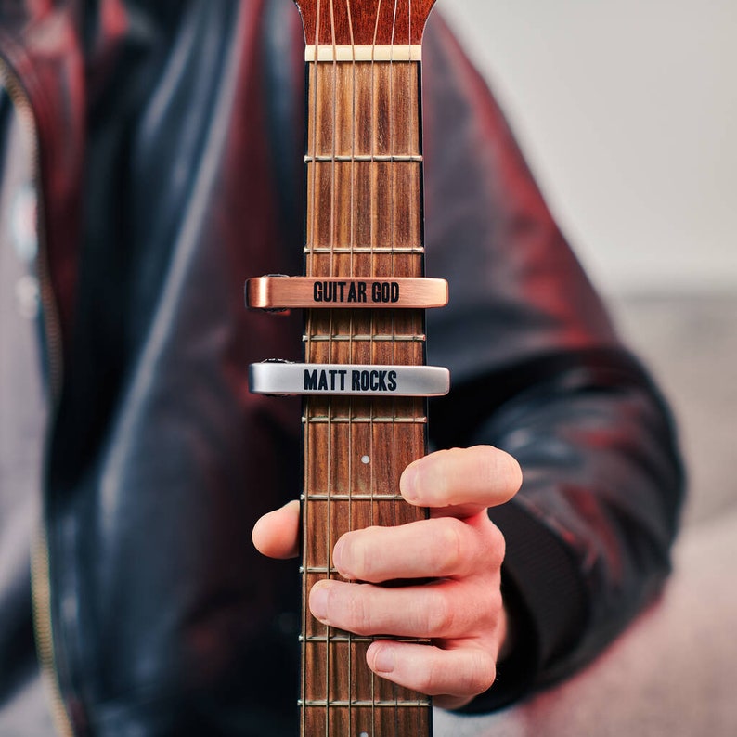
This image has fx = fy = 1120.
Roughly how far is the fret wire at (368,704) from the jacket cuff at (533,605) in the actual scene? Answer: Around 127 mm.
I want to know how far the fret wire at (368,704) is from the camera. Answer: Around 399 mm.
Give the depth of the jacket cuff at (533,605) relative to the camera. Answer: Around 502 mm.
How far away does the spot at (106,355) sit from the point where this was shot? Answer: Around 662 mm.
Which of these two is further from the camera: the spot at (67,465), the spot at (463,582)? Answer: The spot at (67,465).
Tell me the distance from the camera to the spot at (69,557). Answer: Around 637 mm.
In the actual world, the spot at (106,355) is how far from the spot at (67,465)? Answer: Around 70 mm.
